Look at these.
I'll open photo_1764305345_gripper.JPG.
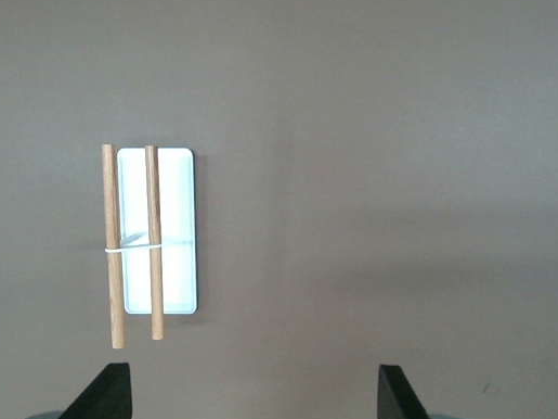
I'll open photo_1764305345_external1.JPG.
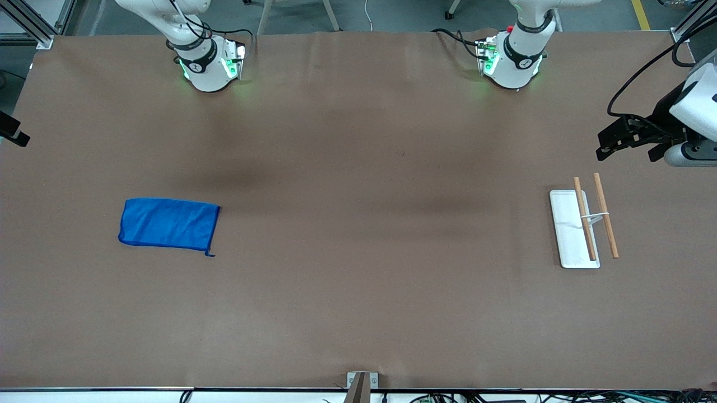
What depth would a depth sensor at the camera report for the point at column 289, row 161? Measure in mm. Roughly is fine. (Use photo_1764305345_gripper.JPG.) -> The depth of the point at column 289, row 161 is 613 mm.
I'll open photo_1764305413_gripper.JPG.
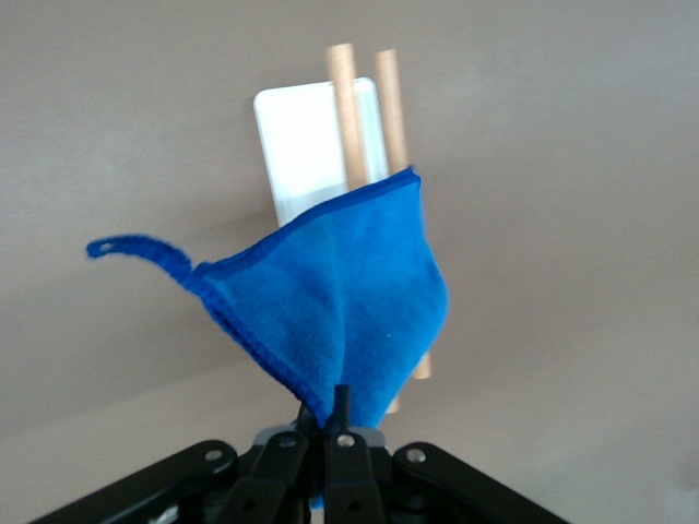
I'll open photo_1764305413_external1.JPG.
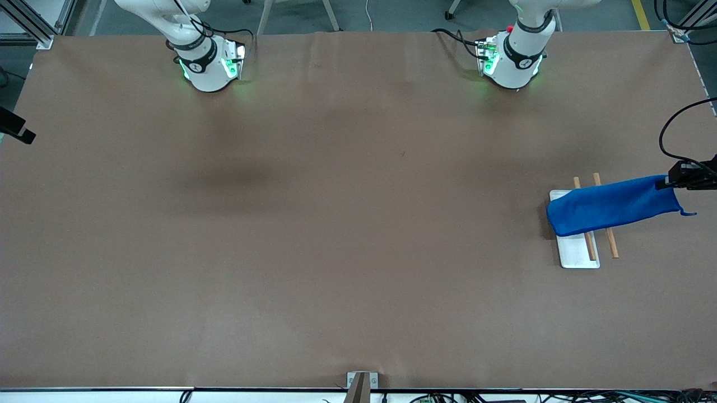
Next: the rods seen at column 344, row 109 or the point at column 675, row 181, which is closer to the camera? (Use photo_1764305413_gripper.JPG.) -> Comparing the rods seen at column 344, row 109 and the point at column 675, row 181, the smaller distance from the camera belongs to the rods seen at column 344, row 109.
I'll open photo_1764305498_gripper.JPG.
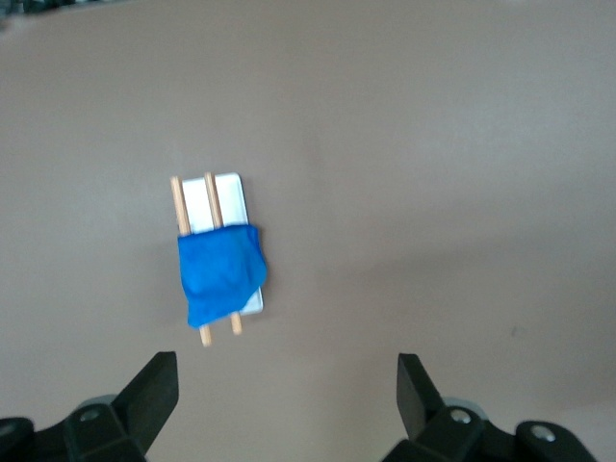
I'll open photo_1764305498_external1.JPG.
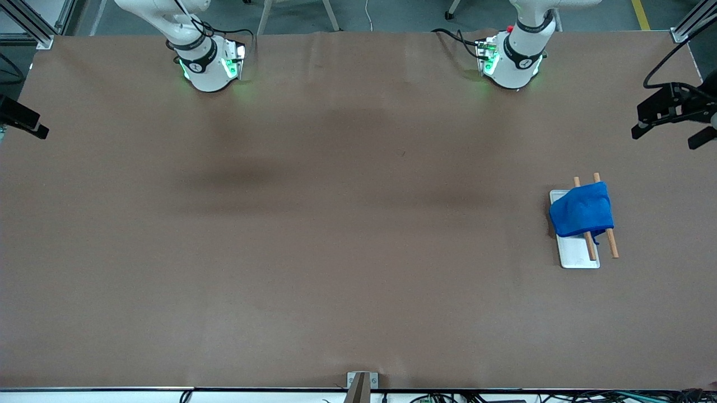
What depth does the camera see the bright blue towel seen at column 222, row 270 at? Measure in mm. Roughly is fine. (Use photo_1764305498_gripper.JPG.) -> Looking through the camera, the bright blue towel seen at column 222, row 270 is about 547 mm away.
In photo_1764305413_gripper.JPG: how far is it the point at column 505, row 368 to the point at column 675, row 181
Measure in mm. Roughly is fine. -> From the point at column 505, row 368 to the point at column 675, row 181 it is 324 mm.
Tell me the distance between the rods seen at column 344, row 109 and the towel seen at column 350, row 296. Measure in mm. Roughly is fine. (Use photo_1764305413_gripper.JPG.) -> The estimated distance from the towel seen at column 350, row 296 to the rods seen at column 344, row 109 is 109 mm.
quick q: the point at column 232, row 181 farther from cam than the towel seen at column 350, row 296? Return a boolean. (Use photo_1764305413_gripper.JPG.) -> true
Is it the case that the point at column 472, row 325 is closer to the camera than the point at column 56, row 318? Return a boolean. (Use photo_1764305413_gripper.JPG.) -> false
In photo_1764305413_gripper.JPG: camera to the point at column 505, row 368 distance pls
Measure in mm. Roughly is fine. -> From the lens, the point at column 505, row 368 is about 500 mm away.
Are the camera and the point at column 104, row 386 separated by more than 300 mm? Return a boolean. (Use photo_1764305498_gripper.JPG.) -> true
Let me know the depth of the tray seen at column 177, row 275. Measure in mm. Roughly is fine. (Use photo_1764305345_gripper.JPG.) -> Looking through the camera, the tray seen at column 177, row 275 is about 620 mm away.
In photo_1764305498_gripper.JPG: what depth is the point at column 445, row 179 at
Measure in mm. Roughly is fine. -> Seen from the camera, the point at column 445, row 179 lies at a depth of 661 mm.
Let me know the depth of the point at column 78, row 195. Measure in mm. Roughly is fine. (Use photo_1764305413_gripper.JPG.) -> The point at column 78, row 195 is at a depth of 332 mm.
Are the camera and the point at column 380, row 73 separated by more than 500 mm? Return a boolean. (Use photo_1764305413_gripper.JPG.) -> false
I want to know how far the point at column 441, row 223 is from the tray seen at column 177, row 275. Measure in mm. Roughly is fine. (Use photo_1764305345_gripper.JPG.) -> A string stretched from the point at column 441, row 223 to the tray seen at column 177, row 275 would measure 400 mm.
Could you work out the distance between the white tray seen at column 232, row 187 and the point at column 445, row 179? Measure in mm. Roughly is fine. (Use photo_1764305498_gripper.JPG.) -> Between the white tray seen at column 232, row 187 and the point at column 445, row 179, the distance is 374 mm.
